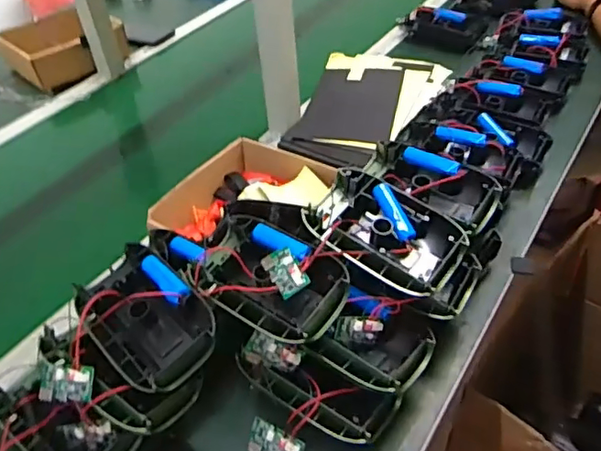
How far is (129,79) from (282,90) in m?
0.446

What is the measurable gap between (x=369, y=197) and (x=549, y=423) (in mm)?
952

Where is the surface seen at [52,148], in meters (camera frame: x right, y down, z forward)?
(-0.480, -0.151, 1.065)

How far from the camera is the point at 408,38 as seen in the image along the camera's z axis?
1.104m

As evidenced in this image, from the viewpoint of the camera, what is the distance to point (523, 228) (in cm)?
72.8

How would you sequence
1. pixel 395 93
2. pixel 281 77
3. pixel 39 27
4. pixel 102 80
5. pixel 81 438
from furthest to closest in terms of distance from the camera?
pixel 39 27, pixel 102 80, pixel 395 93, pixel 281 77, pixel 81 438

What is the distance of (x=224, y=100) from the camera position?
1.099 metres

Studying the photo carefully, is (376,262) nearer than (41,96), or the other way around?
(376,262)

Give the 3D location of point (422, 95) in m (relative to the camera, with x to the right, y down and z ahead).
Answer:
(0.207, -0.221, 0.938)

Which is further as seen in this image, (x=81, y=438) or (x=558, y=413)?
(x=558, y=413)

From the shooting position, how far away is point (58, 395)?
51.1 centimetres

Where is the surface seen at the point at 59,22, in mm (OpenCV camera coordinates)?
(-543, -457, 1225)

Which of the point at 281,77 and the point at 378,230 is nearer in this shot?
the point at 378,230

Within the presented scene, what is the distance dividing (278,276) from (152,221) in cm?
24.0

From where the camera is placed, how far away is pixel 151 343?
55.4cm

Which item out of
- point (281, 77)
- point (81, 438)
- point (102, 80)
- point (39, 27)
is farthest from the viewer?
point (39, 27)

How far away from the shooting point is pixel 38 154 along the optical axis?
3.412 feet

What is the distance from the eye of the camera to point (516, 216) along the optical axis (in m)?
0.746

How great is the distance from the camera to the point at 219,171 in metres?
0.779

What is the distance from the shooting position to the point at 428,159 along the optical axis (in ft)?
2.129

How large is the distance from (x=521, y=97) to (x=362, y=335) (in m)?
0.555

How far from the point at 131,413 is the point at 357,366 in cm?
20.8

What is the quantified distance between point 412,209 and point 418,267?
6.1cm
